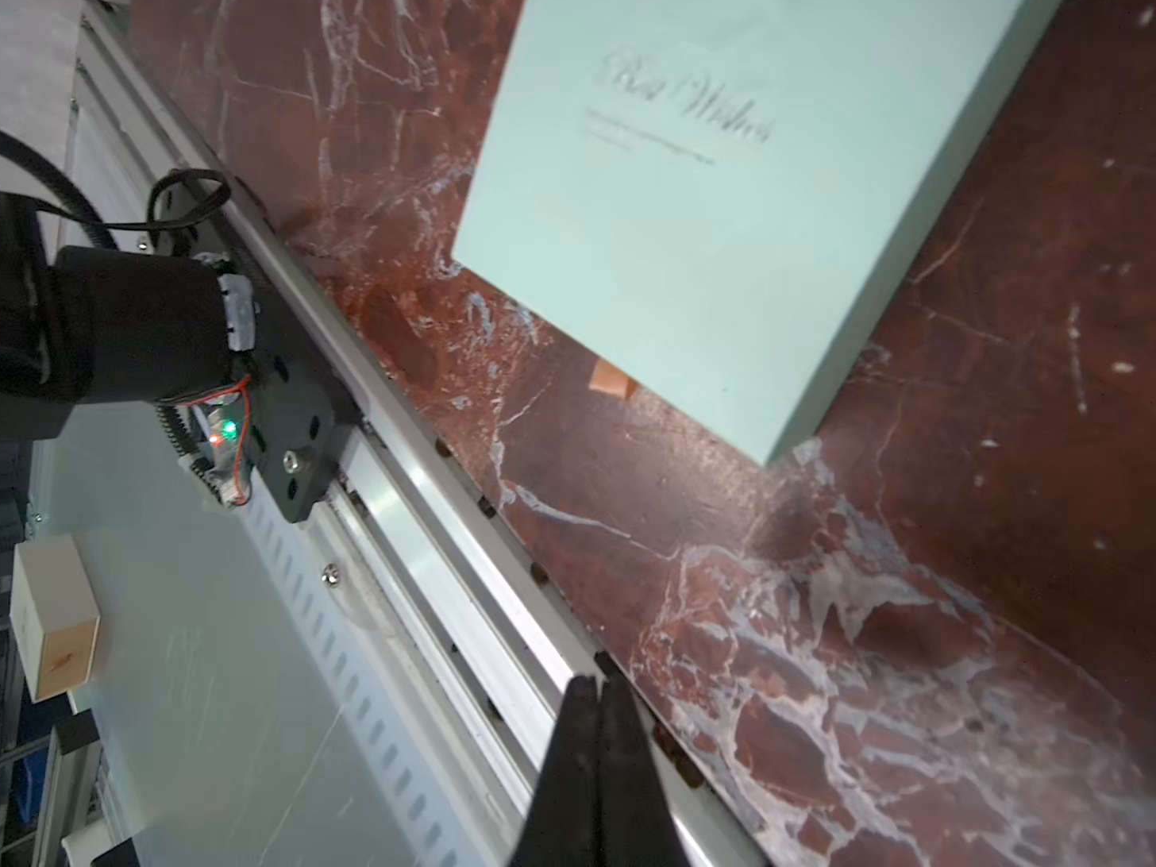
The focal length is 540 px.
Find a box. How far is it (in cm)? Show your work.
Pixel: (52, 591)
Edge pixels: (37, 541), (71, 688)
Size in the image = √((71 - 37)² + (688 - 541)²) = 151 px
Real size ≈ 12.5 cm
Depth = focal length × real size / size in the image = 540 × 12.5 / 151 = 44.7 cm
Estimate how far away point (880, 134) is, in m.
0.082
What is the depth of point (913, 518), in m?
0.114
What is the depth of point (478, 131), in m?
0.179
